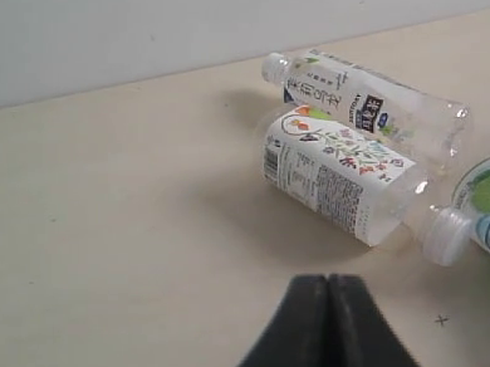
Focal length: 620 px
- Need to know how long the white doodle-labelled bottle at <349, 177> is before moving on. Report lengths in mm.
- 173 mm.
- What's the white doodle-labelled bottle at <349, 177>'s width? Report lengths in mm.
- 68 mm.
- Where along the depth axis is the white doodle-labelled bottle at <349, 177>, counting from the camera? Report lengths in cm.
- 44.5 cm.
